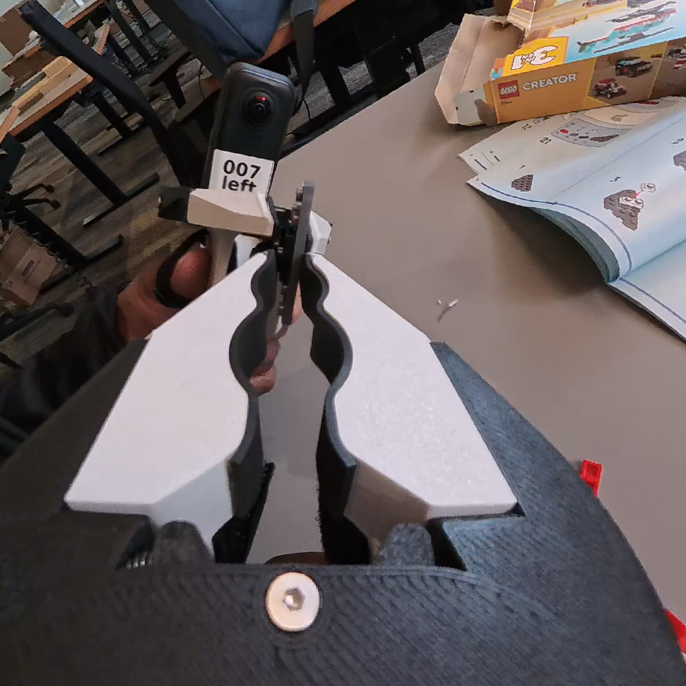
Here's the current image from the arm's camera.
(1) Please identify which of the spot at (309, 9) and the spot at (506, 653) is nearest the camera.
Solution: The spot at (506, 653), by the look of it.
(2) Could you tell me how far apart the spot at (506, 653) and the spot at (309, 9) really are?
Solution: Straight line: 38.4 inches.
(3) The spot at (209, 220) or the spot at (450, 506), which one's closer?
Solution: The spot at (450, 506), it seems.
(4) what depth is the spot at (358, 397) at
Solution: Looks like 3.3 inches.
